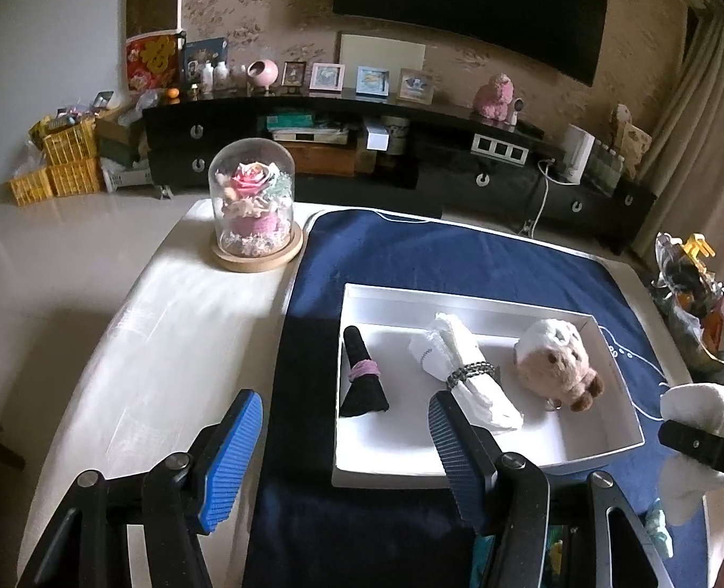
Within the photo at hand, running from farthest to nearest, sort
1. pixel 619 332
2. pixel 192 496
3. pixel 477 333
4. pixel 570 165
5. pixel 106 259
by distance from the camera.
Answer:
pixel 570 165
pixel 106 259
pixel 619 332
pixel 477 333
pixel 192 496

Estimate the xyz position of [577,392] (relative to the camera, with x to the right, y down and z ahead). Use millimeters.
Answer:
(205, 89, 251)

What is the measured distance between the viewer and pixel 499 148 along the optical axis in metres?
1.102

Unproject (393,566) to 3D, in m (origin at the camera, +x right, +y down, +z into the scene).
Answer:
(0.025, 0.188, 0.169)

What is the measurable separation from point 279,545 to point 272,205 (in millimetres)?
325

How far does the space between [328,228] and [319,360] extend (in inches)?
8.49

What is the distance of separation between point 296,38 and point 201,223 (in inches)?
50.57

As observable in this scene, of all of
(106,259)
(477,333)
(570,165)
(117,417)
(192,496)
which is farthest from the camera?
(570,165)

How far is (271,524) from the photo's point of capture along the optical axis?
0.589 ft

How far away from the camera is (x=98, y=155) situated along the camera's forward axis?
3.806 feet

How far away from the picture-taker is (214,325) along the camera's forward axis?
0.307 metres

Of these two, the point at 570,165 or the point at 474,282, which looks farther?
the point at 570,165

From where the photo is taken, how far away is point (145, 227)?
1.104 m

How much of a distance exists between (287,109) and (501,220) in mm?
986

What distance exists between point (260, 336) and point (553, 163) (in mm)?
1334

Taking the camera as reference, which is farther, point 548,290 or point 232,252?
point 548,290

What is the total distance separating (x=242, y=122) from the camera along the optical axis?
1036mm

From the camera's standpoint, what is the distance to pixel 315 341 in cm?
30.5

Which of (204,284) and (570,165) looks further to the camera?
(570,165)

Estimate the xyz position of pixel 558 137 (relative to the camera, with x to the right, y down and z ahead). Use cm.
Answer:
(98.5, -78.9, 128.5)

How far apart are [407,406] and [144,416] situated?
0.756 ft

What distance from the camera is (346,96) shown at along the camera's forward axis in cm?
105.6

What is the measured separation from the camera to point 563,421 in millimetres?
271
